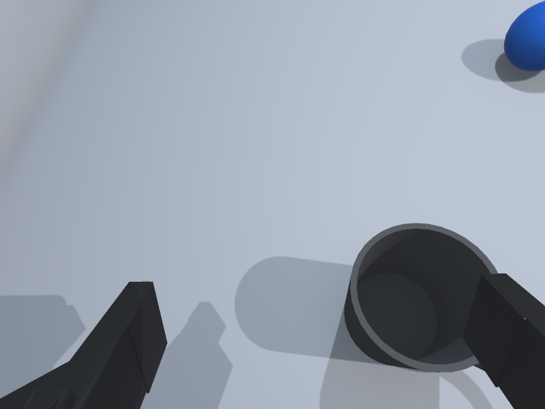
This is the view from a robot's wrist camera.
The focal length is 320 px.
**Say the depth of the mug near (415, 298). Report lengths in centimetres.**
23.1 cm

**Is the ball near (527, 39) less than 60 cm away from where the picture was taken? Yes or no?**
Yes

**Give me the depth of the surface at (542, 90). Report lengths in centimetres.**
29.1 cm

